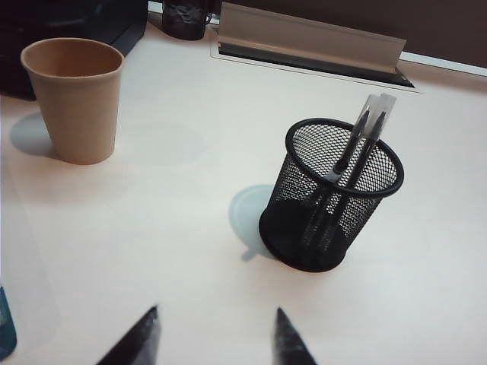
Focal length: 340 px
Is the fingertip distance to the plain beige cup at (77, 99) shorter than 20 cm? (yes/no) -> no
